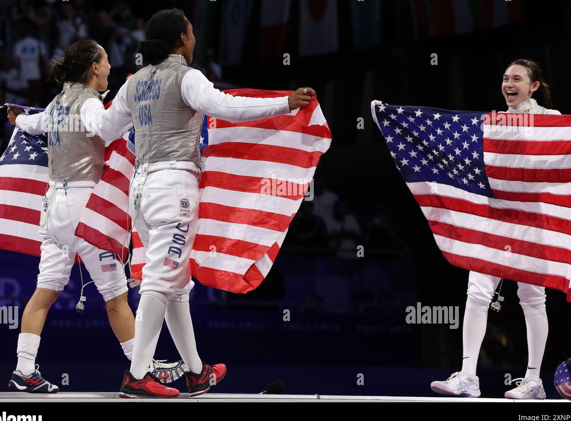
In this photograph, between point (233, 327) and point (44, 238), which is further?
point (233, 327)

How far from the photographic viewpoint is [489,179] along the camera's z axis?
8678 mm

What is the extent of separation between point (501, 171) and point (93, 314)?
616 centimetres

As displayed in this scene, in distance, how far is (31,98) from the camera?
651 inches

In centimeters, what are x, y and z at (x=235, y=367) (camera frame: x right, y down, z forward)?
(-46, 143, 1334)

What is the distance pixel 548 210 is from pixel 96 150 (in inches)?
104

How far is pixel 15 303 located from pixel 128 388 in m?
6.13

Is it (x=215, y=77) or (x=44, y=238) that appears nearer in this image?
(x=44, y=238)

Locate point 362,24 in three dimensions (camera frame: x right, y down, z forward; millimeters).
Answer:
(974, -2355, 18561)

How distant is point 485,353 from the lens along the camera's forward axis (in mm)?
15005

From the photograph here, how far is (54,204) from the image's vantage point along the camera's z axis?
320 inches

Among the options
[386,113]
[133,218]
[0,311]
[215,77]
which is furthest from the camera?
[215,77]

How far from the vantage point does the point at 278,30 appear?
18.3m

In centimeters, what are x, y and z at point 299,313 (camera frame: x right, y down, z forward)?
(13, 101, 1428)

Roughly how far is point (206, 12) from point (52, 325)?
5905 millimetres

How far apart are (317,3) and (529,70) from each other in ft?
32.0

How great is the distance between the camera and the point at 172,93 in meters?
7.28

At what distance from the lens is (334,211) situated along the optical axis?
16.6m

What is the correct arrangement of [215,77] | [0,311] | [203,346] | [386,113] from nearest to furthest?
[386,113] → [0,311] → [203,346] → [215,77]

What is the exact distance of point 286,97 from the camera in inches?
287

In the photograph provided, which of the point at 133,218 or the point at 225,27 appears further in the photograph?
the point at 225,27

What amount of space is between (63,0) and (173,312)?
1029cm

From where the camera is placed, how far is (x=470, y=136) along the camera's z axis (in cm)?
875
